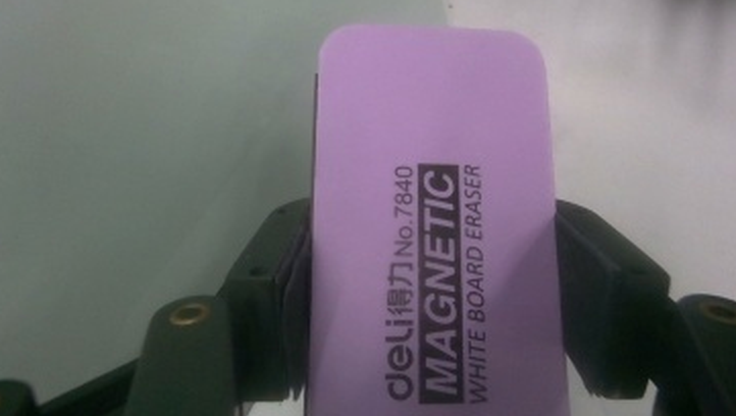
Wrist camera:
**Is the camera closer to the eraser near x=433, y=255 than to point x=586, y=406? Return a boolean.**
True

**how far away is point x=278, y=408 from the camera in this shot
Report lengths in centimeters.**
About 14.2 cm

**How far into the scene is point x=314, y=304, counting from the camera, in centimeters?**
About 7.4 cm

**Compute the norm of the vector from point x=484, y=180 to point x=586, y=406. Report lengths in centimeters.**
About 10.7 cm

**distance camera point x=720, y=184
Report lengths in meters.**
About 0.185 m

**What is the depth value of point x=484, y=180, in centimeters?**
About 7.9 cm

